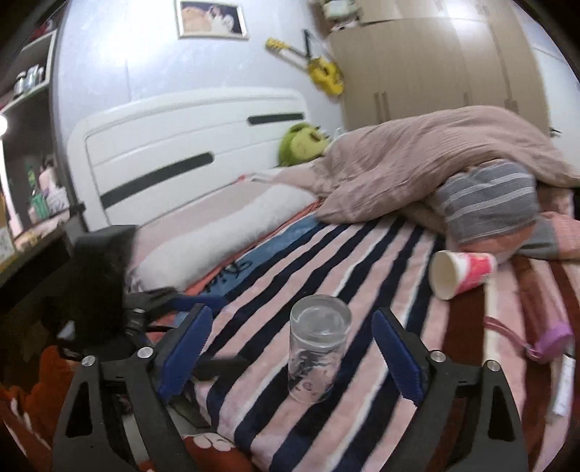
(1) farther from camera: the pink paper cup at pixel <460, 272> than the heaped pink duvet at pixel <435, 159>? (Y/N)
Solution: N
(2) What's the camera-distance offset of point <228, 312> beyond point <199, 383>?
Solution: 11.6 cm
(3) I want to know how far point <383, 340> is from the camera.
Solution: 9.4 cm
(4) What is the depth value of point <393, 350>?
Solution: 8.3 cm
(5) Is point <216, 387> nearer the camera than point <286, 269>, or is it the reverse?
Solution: point <216, 387>
